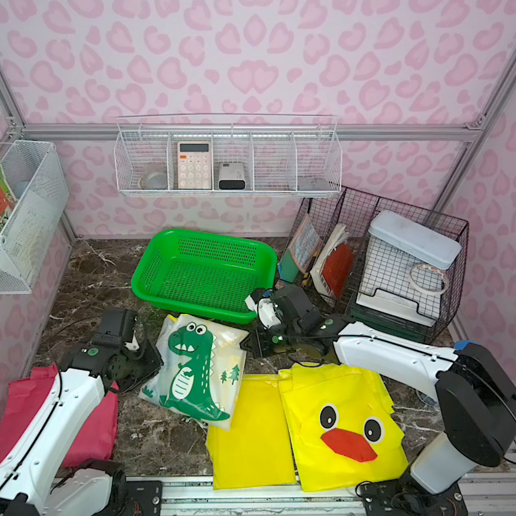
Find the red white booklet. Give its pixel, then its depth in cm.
(331, 274), 103.3 cm
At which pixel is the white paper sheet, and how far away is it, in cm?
(23, 246), 83.7 cm
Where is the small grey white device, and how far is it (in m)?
(231, 177), 0.937 m
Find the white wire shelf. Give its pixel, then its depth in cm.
(176, 154), 95.0 cm
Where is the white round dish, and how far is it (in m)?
(156, 180), 0.945 m
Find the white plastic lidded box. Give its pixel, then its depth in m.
(404, 262), 0.887 m
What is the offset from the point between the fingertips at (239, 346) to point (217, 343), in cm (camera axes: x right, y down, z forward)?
-5.1, -0.8, -1.3
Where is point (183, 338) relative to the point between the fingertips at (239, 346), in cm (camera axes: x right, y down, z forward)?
-13.0, -1.6, 0.5
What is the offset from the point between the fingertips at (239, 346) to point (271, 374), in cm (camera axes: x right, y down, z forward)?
8.1, 8.5, 6.7
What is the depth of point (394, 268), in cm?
87.4
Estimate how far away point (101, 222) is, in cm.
123.2
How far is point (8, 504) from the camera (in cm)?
39.9
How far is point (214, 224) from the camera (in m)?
1.238
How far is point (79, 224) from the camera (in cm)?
123.9
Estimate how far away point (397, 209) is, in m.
0.983
